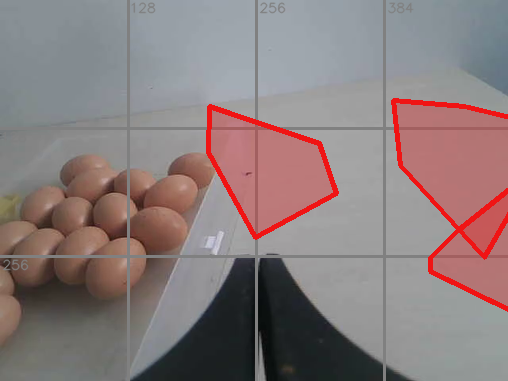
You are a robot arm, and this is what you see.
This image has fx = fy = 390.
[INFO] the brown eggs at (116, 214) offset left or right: Left 13 cm.
